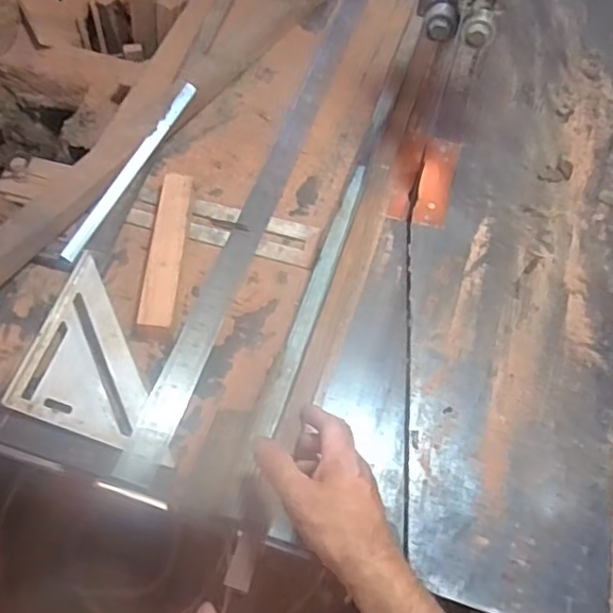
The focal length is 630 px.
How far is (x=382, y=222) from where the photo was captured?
2.548ft

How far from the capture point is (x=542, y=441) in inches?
25.66

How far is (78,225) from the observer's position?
73.8cm

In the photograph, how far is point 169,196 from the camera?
75.6cm

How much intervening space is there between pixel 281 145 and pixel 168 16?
39.5 centimetres

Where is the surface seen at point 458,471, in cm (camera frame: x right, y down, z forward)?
(14.4, 15.6, 63.7)

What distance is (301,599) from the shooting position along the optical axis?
4.239ft

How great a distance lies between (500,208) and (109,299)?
1.583 feet

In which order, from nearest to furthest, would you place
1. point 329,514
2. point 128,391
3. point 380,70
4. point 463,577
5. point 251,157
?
point 329,514, point 463,577, point 128,391, point 251,157, point 380,70

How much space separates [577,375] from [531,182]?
264 millimetres

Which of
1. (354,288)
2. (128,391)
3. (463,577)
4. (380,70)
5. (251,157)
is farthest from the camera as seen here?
(380,70)

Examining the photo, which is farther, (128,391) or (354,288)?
(354,288)

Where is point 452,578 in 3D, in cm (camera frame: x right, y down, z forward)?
(12.5, 23.5, 58.5)

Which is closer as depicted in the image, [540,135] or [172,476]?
[172,476]

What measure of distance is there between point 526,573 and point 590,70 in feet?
2.305

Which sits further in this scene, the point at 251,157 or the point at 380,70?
the point at 380,70

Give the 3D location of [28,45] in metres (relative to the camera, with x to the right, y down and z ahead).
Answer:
(-0.481, -0.451, 1.029)

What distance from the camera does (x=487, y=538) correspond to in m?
0.606

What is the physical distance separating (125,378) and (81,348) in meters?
0.059

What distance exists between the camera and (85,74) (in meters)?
0.997

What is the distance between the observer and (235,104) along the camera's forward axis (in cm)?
88.0

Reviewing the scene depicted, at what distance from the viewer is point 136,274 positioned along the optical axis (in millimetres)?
735

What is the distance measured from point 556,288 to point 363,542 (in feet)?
1.335
